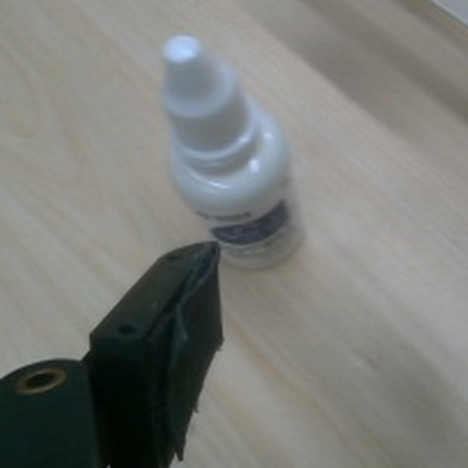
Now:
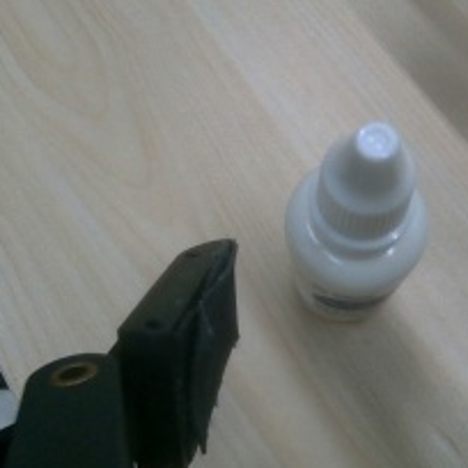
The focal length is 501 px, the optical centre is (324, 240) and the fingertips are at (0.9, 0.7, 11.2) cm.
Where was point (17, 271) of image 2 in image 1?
out of view
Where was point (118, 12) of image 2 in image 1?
[43, 47]
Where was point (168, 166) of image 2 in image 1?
[96, 164]
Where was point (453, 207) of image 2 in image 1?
[349, 158]
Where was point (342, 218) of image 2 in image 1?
[191, 131]
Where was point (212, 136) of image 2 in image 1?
[132, 134]
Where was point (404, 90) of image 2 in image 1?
[298, 70]
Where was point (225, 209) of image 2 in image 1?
[149, 192]
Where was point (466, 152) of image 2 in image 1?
[357, 111]
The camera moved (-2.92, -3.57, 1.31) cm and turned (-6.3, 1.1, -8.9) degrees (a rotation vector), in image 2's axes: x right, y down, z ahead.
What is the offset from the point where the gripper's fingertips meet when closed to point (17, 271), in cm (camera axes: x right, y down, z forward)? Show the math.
Same point in image 1: out of view, so can't triangulate
Estimated depth ~ 15.0 cm
Right of the camera = (x - centre x) * depth / focal length = (17 - 324) * 15.0 / 501 = -9.2 cm
Down from the camera = (y - centre y) * depth / focal length = (271 - 240) * 15.0 / 501 = 0.9 cm
From the fingertips = (right, down, depth) - fingertips = (-9.2, 0.9, 15.0) - (0.9, 0.7, 11.2) = (-10.1, 0.2, 3.8) cm
Between the fingers? no
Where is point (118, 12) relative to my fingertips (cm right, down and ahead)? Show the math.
Same point in image 1: (43, 47)
Lens distortion: small
Corrected for the turn = (43, 47) rotated by (6.3, -1.1, 8.9) degrees = (54, -68)
Shift in y = -68 - 12 = -80 px
Pixels from centre = -68 - 240 = -308 px
Depth = (focal length * move down - pixels from centre * move ahead) / shift = (501 * (-3.57) - (-308) * 1.31) / (-80) = (-1788.57 - (-403.48)) / (-80) = -1385.09 / (-80) = 17.3 cm
Right of the camera ~ -7.3 cm
Down from the camera ~ -8.0 cm
From the fingertips = (right, down, depth) - fingertips = (-7.3, -8.0, 17.3) - (0.9, 0.7, 11.2) = (-8.2, -8.7, 6.1) cm
Between the fingers? no
